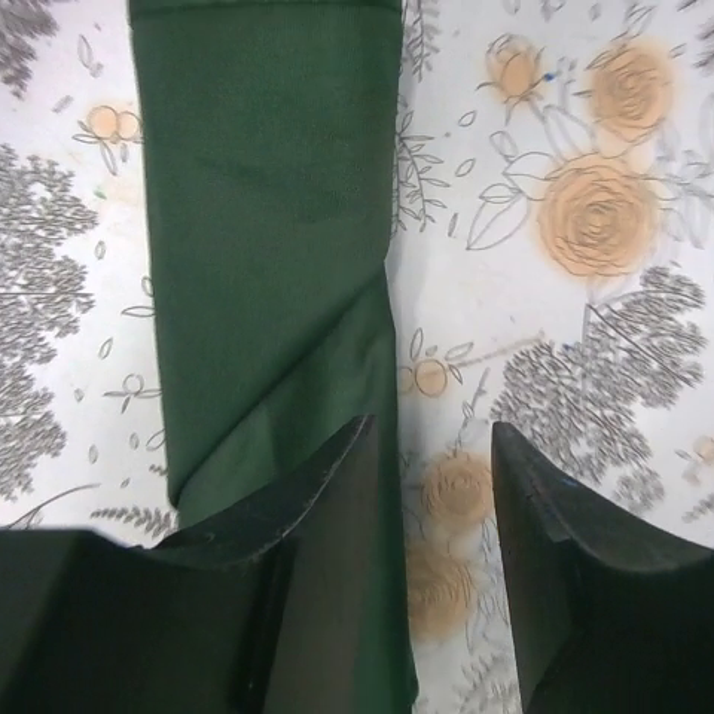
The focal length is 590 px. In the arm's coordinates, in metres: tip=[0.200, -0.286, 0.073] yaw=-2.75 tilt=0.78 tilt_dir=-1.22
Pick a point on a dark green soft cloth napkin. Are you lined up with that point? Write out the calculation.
Dark green soft cloth napkin: pixel (268, 95)
Spot straight below the gripper: (428, 398)
Offset right in the image ~ -0.046 m
Offset up in the image ~ 0.090 m
Image right, in the arm's axes = (cos(yaw), sin(yaw)) = (cos(-2.75), sin(-2.75)) = (-0.924, -0.382)
Image up, in the arm's axes = (-sin(yaw), cos(yaw)) = (0.382, -0.924)
Move = offset right * image right + offset up * image up = -0.046 * (-0.924, -0.382) + 0.090 * (0.382, -0.924) = (0.077, -0.066) m
Target = tip + move = (0.200, -0.286) + (0.077, -0.066) = (0.277, -0.352) m
Distance to move = sqrt(0.077**2 + (-0.066)**2) = 0.101 m
Lined up (within 0.02 m)? 0.101 >= 0.02, so no
